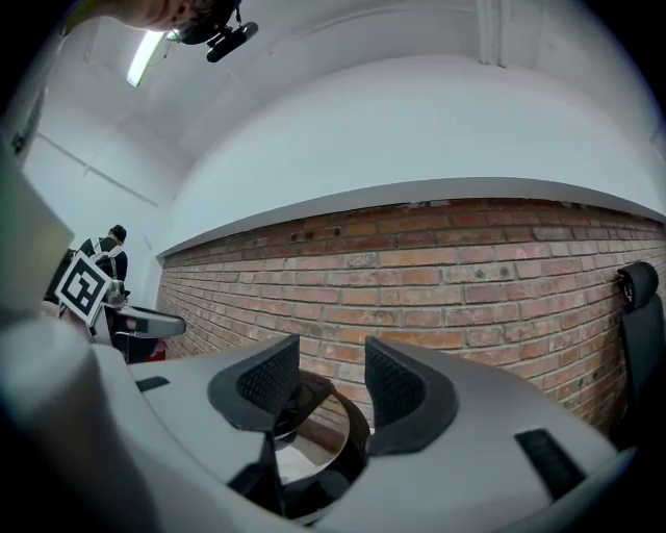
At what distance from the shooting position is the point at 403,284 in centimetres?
43.0

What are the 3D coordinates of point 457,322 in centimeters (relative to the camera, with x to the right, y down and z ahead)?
(33.0, 16.0, 33.9)

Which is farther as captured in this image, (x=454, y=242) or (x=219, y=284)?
(x=219, y=284)

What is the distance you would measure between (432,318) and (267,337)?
1.859ft

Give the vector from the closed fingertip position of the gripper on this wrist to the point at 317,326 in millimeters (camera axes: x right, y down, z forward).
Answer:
(-42, 156, 384)

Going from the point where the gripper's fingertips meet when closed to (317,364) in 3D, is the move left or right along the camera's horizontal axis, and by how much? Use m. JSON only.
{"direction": "left", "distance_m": 0.040}

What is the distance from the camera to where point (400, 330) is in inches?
15.49

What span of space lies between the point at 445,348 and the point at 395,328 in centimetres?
14.7

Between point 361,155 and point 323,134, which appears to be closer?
point 361,155

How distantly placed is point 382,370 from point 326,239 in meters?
0.525

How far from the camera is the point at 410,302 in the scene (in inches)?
15.98

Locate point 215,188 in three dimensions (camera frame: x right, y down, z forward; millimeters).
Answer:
(-797, -499, 875)

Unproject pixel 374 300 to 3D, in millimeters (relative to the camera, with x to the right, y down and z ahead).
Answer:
(121, 113, 448)

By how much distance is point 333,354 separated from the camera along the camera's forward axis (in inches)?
17.39

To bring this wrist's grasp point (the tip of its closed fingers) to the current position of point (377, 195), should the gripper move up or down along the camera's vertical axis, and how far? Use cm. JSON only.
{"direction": "up", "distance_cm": 25.1}

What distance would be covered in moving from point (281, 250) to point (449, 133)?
0.748 m

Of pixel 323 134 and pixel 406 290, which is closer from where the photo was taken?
pixel 406 290

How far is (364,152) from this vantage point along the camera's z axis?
0.442 meters

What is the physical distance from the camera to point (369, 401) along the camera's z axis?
356mm

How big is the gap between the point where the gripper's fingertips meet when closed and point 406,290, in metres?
0.382

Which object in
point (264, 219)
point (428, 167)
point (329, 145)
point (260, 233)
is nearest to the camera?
point (428, 167)

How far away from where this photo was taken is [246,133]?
1.045 metres

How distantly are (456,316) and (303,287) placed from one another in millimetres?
486

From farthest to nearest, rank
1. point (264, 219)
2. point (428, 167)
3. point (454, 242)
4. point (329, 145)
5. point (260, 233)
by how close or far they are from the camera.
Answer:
point (260, 233)
point (264, 219)
point (329, 145)
point (454, 242)
point (428, 167)

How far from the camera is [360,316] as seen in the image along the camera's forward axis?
44.9cm

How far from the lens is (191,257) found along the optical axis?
107.7cm

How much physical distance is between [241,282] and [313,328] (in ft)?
1.474
